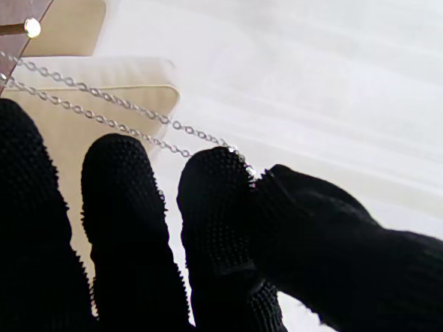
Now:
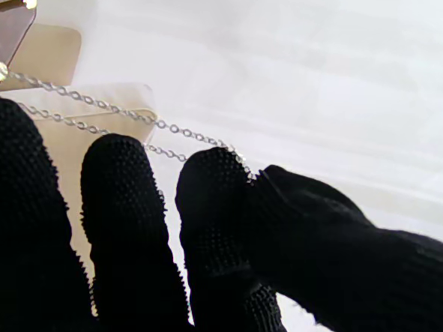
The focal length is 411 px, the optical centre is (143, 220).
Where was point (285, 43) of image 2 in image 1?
[316, 27]
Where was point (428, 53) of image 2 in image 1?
out of view
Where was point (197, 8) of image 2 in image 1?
out of view
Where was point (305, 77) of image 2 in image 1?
[334, 64]
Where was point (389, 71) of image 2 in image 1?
[420, 64]
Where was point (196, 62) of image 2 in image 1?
[223, 41]
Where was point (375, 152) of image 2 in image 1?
[399, 146]
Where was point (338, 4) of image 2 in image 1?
out of view
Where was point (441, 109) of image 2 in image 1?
out of view
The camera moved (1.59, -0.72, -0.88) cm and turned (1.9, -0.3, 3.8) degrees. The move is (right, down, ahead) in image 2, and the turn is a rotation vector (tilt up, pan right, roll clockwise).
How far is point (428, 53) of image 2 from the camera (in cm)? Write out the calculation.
Same point in image 1: out of view, so can't triangulate
Estimated depth ~ 41.9 cm
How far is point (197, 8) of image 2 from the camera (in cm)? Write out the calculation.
Same point in image 1: out of view, so can't triangulate
Estimated depth ~ 43.1 cm
